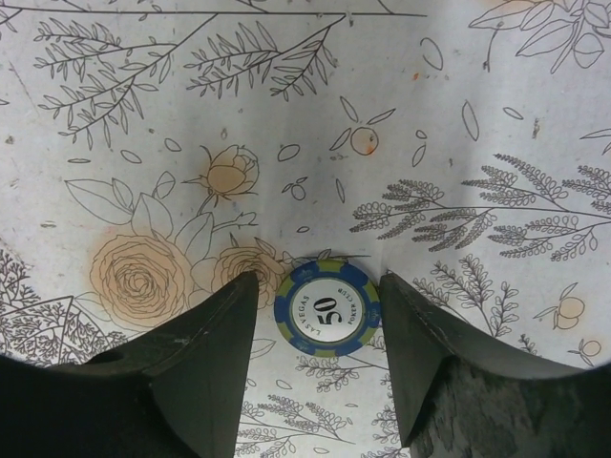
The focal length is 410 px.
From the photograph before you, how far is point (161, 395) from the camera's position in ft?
0.209

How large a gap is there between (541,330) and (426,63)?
4.21 inches

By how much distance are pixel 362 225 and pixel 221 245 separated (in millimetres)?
51

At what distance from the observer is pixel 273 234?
0.149 meters

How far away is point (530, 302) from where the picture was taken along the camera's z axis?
149mm

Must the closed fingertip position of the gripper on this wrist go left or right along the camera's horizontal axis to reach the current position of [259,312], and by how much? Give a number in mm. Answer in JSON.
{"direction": "left", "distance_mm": 22}

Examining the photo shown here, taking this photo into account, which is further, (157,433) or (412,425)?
(412,425)

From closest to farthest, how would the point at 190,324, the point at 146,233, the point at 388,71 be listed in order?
1. the point at 190,324
2. the point at 388,71
3. the point at 146,233

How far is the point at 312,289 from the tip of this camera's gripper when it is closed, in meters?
0.003

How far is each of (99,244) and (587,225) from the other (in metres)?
0.175

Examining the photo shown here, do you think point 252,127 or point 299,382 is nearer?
point 252,127

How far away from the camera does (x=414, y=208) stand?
142 mm

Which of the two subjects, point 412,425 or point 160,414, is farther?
point 412,425

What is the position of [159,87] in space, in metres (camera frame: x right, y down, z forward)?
(-0.048, -0.046, 0.137)

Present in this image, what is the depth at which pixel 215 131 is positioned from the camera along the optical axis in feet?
0.459

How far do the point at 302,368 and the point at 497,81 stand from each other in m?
0.125

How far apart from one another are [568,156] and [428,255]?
5.6cm

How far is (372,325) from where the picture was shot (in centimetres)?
15.3

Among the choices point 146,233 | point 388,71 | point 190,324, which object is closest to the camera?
point 190,324

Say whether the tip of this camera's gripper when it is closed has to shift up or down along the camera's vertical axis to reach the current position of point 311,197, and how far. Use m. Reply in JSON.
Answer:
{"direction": "up", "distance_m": 0.031}

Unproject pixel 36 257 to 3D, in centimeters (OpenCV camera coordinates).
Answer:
(-10.2, 1.1, 15.8)

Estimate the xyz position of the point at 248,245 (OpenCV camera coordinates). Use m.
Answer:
(-0.020, 0.006, 0.151)

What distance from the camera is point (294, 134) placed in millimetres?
138

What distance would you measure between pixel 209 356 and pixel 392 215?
0.267ft

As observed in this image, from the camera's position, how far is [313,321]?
15.4 cm

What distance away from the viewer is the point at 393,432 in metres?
0.170

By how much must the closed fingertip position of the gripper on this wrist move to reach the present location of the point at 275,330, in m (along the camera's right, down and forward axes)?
(-0.016, 0.019, 0.011)
